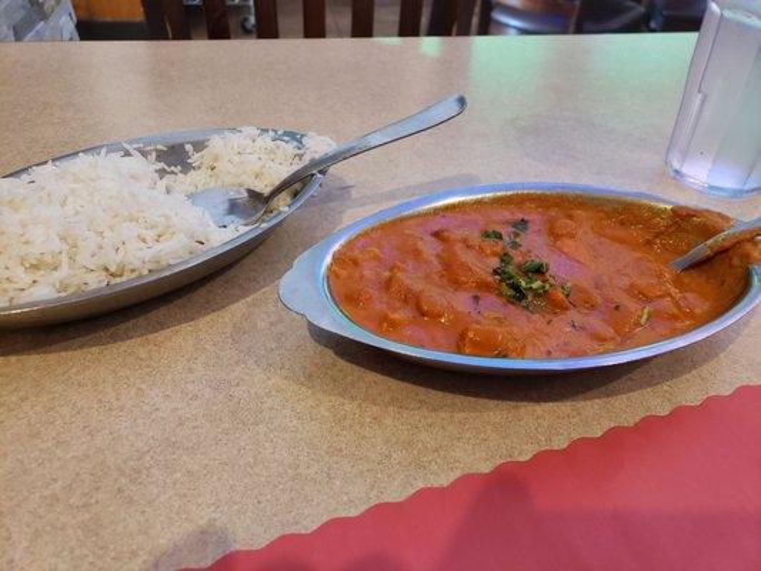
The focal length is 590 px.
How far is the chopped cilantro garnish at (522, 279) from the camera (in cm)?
28.2
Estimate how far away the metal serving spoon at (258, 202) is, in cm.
35.3
